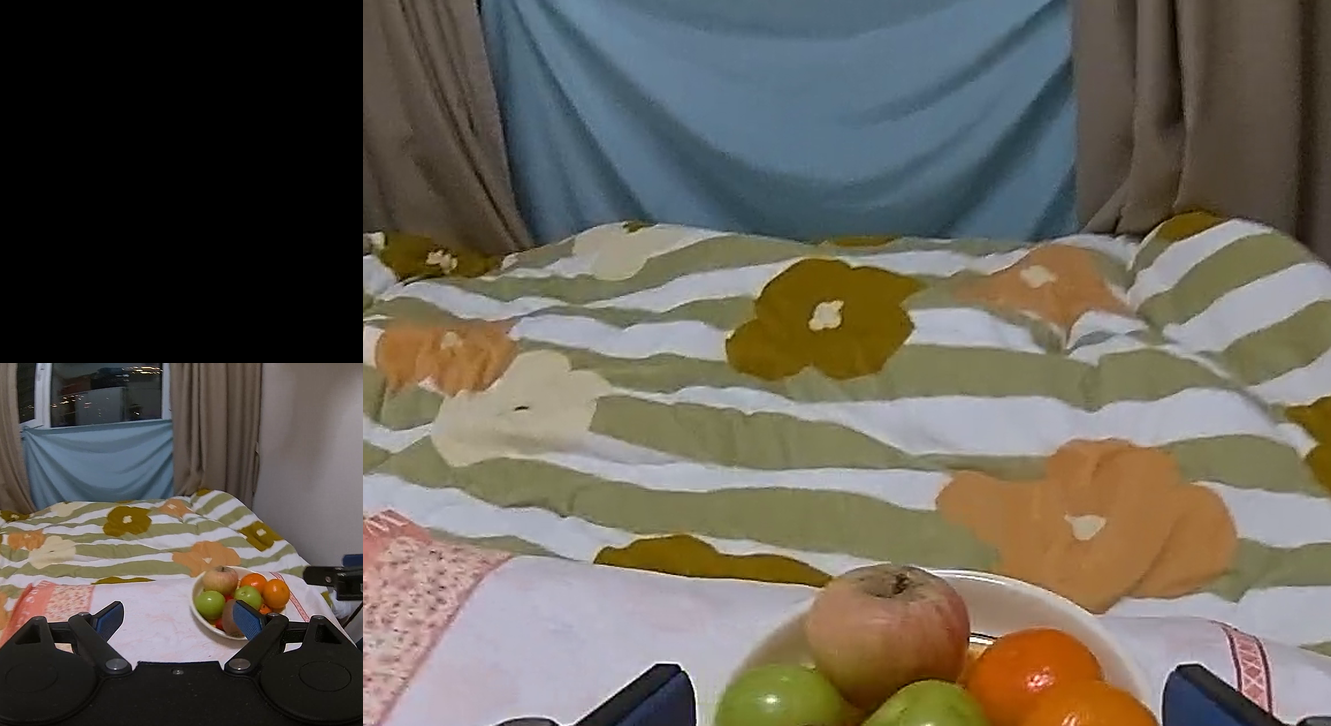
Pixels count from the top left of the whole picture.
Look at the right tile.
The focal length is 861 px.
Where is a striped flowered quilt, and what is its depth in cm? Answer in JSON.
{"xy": [853, 411], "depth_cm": 94.7}
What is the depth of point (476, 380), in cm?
105.7
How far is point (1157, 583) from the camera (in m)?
0.726
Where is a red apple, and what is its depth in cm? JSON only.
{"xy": [890, 636], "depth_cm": 36.2}
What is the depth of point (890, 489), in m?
0.836
